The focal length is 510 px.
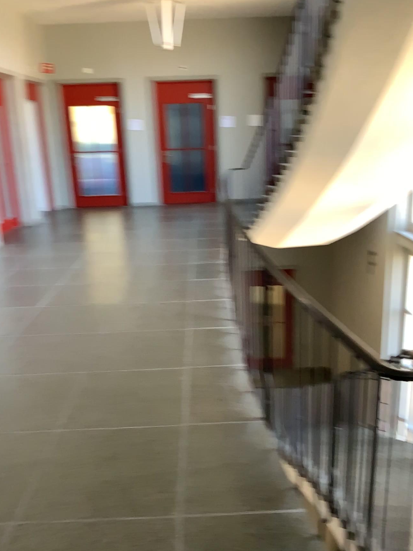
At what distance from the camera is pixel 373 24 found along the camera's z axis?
10.1 feet

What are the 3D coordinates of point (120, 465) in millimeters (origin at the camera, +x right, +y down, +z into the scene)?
(-412, 909, 2500)

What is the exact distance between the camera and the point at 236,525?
210cm

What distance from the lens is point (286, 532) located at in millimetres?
2056

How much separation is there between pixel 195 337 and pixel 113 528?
192cm

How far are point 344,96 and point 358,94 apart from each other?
0.11m

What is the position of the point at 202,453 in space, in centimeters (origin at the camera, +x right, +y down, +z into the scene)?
(-2, 88, 257)

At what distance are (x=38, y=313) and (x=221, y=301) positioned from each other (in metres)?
1.61

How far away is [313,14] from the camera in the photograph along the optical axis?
3.35 meters

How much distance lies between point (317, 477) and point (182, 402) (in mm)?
1388

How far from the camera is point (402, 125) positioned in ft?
13.4

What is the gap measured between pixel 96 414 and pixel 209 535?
110cm

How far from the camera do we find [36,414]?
295 cm

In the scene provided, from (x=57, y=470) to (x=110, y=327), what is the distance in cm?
176

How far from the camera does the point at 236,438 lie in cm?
268

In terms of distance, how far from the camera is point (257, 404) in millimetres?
2998

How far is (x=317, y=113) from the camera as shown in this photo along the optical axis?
13.3 feet

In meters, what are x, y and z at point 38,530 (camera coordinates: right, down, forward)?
(-0.68, 1.03, 2.13)
